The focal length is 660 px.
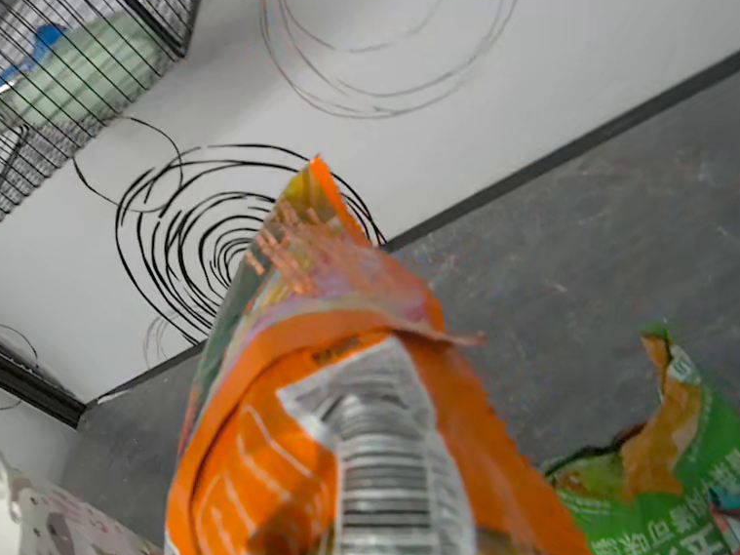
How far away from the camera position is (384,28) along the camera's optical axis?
21.51 inches

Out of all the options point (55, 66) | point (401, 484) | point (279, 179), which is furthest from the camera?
point (279, 179)

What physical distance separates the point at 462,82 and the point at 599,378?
0.847 ft

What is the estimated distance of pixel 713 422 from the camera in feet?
0.983

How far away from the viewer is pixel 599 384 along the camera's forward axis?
0.442 meters

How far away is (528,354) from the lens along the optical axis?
1.593ft

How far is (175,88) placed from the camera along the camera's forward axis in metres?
0.588

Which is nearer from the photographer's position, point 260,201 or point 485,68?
point 485,68

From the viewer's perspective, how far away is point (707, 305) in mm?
430

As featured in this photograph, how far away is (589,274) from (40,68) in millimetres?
382

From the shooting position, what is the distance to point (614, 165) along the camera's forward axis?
535mm

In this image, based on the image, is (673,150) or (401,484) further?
(673,150)

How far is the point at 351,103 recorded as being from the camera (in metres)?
0.594

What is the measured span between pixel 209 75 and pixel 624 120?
1.133 feet

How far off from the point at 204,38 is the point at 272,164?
133 millimetres

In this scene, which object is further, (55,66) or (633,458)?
(55,66)

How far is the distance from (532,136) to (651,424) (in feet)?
1.155

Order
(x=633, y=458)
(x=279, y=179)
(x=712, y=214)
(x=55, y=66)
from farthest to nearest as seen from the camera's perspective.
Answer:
(x=279, y=179) → (x=712, y=214) → (x=55, y=66) → (x=633, y=458)

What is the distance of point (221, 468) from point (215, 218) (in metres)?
0.638

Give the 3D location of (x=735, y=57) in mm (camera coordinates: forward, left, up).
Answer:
(541, -256, 148)

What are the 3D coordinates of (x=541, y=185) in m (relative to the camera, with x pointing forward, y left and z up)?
(0.570, -0.132, 0.068)

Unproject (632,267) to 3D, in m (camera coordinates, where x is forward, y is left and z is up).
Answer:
(0.476, -0.168, 0.004)

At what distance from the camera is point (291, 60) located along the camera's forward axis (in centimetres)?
56.6
